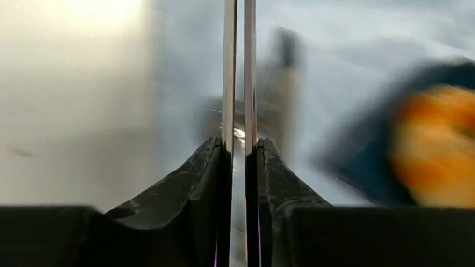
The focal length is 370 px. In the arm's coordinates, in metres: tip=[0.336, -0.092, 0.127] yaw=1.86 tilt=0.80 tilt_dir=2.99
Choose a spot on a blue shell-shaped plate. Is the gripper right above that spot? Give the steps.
Blue shell-shaped plate: at (357, 158)
Spot straight below the gripper: (183, 105)
Offset right in the picture ≈ 0.123 m
Offset up in the picture ≈ -0.045 m
Picture right, in the arm's axes = (cos(yaw), sin(yaw)) = (cos(1.86), sin(1.86)) = (-0.285, 0.958)
Picture up, in the arm's axes = (-sin(yaw), cos(yaw)) = (-0.958, -0.285)
Move = offset right × picture right + offset up × picture up = 0.123 × (-0.285, 0.958) + (-0.045) × (-0.958, -0.285) = (0.008, 0.131) m
Goal = tip + move = (0.336, -0.092) + (0.008, 0.131) = (0.344, 0.039) m
Length of the move = √(0.008² + 0.131²) = 0.131 m
Lined up (within 0.02 m)? 0.131 ≥ 0.02, so no
